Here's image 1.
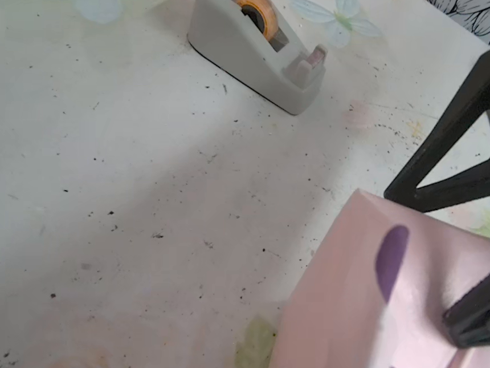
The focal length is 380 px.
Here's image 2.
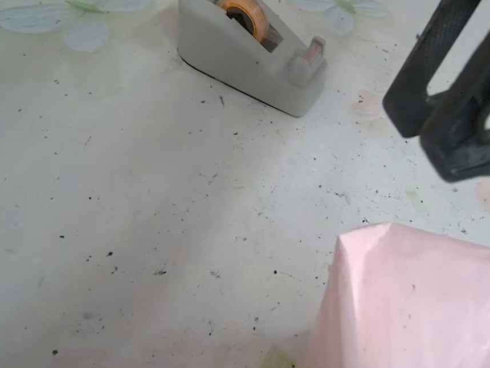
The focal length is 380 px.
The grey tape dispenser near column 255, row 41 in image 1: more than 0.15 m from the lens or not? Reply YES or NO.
YES.

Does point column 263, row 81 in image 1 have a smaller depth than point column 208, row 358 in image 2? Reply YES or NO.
NO.

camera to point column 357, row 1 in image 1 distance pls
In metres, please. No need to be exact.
~0.46 m.

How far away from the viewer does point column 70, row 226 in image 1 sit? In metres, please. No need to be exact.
~0.26 m.

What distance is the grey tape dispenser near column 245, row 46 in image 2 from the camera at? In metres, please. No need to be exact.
~0.29 m.

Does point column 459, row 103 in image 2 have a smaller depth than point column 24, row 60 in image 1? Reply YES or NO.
YES.

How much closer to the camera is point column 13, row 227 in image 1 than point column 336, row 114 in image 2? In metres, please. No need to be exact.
0.06 m.

